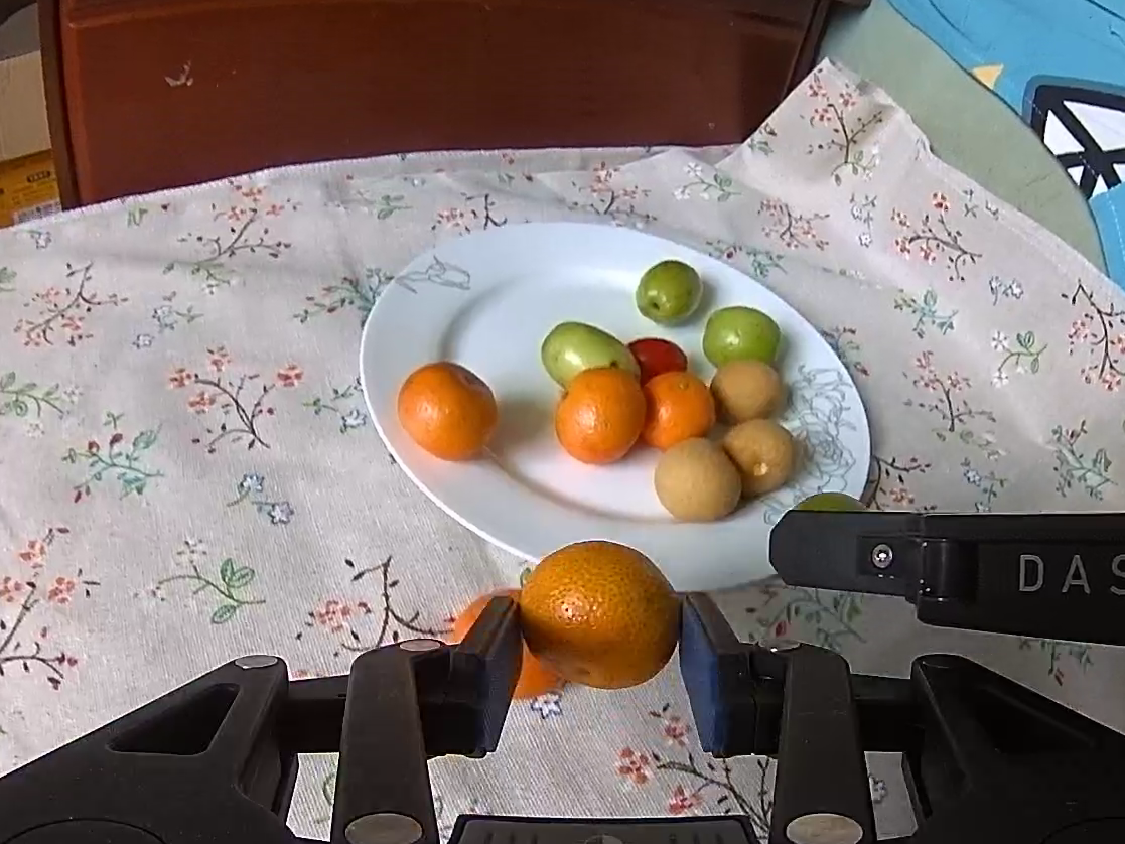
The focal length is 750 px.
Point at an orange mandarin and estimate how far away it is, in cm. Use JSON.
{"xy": [598, 610], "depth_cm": 14.0}
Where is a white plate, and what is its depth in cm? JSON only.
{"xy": [495, 310], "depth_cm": 31.6}
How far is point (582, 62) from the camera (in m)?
0.39
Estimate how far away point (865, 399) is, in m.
0.34
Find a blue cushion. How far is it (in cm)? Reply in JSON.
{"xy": [1108, 108], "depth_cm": 28.6}
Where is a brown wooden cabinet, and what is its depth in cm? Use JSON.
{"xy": [424, 48], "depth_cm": 34.4}
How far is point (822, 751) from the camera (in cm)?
7.5
